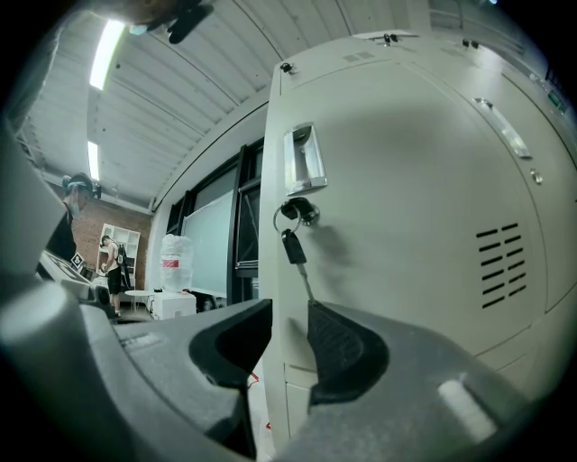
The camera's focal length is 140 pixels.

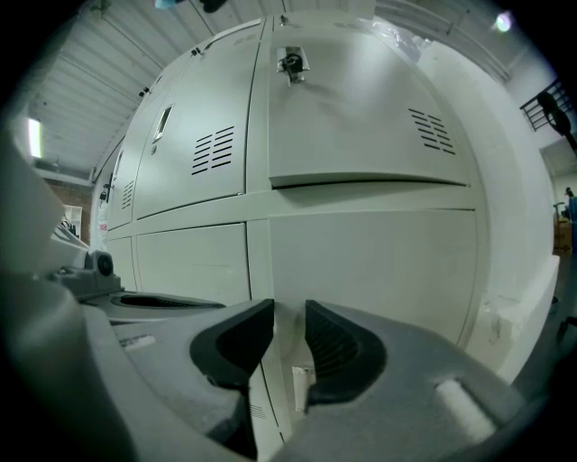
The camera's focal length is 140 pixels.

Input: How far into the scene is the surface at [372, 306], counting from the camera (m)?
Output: approximately 0.11 metres
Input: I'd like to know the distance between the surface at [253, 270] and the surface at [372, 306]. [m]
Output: approximately 0.13 metres
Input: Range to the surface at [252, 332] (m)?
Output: approximately 0.07 metres
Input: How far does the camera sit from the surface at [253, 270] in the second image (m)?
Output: approximately 0.13 metres
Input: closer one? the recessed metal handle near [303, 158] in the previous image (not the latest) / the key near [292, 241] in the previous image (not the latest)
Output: the key
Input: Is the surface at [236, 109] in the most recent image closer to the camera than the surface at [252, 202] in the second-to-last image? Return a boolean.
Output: true
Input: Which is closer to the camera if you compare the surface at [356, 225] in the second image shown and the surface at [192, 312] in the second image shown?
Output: the surface at [192, 312] in the second image shown
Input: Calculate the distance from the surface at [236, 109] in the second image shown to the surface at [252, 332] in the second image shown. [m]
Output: approximately 0.25 metres
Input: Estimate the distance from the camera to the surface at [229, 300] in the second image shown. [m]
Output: approximately 0.14 metres
